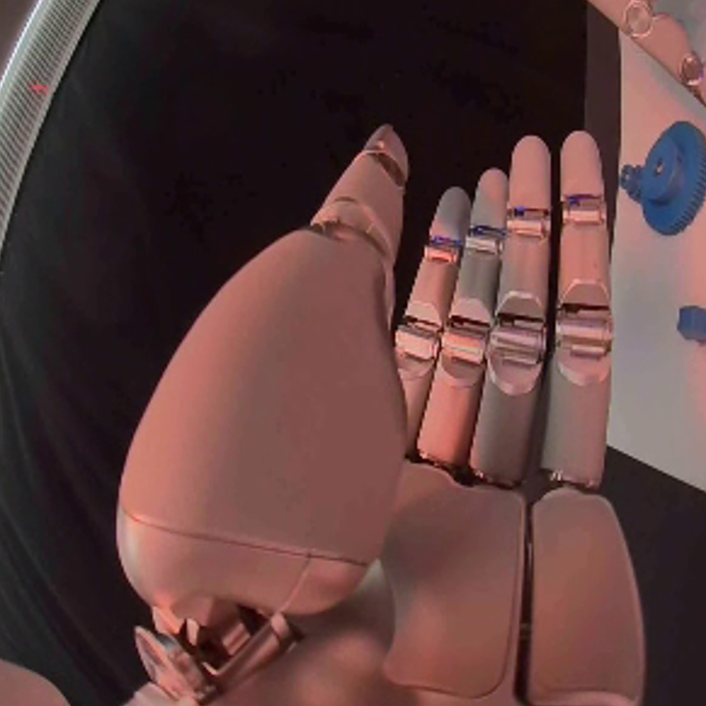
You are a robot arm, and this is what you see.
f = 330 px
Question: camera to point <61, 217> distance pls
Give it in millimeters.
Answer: 683 mm

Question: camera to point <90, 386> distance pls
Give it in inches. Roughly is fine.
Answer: 26 in

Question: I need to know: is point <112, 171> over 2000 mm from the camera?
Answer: no

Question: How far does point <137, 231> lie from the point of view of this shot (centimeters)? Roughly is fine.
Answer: 63 cm

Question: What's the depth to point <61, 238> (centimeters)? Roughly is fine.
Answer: 68 cm

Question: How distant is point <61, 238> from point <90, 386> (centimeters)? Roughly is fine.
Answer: 37 cm

